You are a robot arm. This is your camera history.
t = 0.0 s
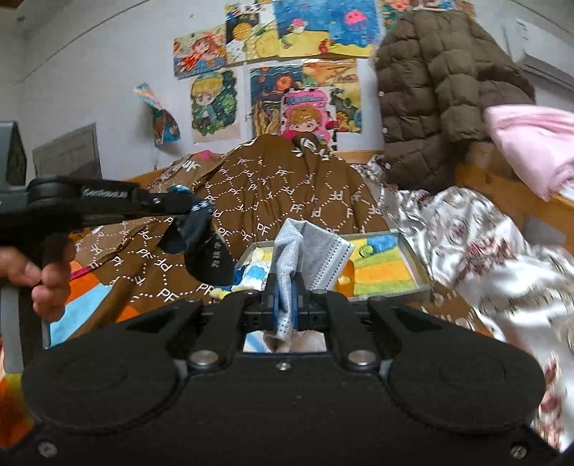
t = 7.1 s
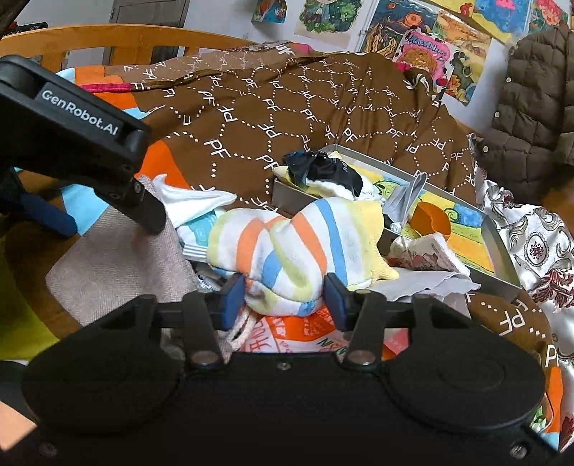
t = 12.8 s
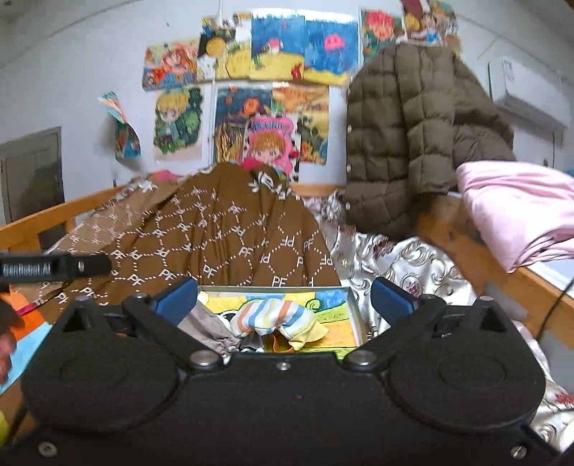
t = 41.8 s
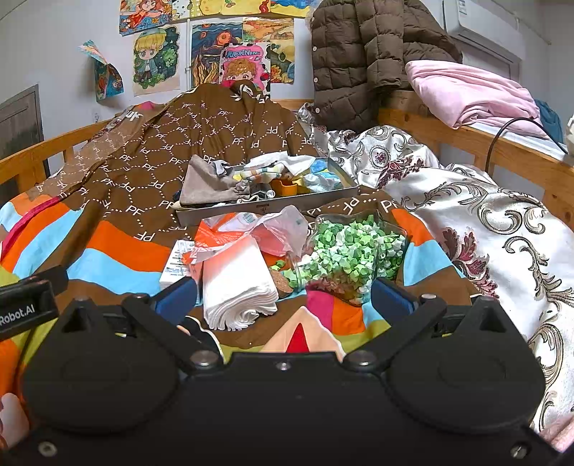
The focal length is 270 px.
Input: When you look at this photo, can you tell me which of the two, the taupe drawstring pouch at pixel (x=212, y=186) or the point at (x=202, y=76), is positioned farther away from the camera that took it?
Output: the point at (x=202, y=76)
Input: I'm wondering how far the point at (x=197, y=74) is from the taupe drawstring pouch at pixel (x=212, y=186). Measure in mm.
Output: roughly 882 millimeters
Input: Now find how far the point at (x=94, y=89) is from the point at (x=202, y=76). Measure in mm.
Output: roughly 620 millimeters
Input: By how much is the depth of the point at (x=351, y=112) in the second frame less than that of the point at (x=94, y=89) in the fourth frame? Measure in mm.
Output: 416 millimeters
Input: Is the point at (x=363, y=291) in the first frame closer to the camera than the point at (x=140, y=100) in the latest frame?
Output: yep
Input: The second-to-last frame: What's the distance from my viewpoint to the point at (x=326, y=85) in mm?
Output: roughly 1037 millimeters
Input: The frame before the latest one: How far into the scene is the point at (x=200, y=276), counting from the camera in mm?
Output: roughly 593 millimeters
